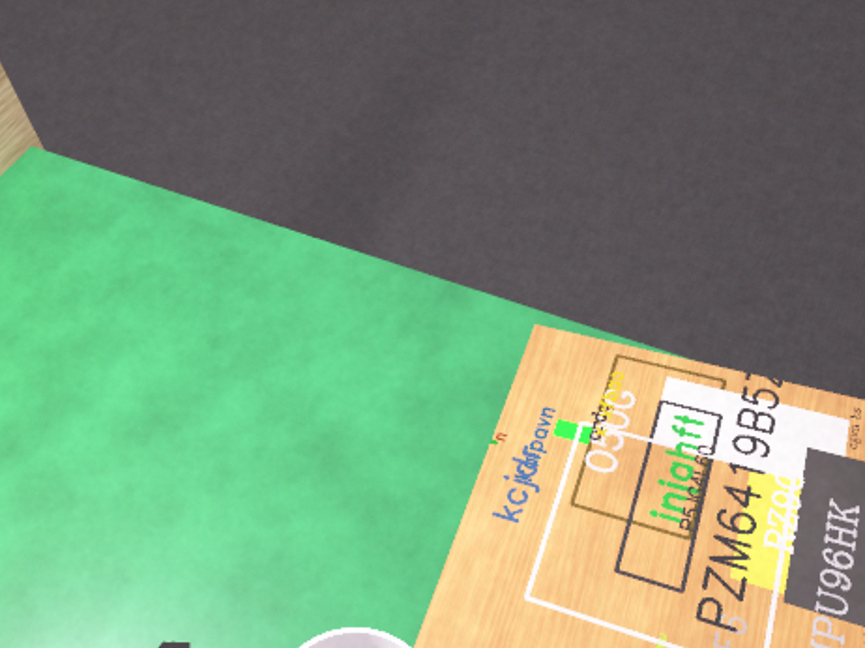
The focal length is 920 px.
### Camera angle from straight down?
39°.

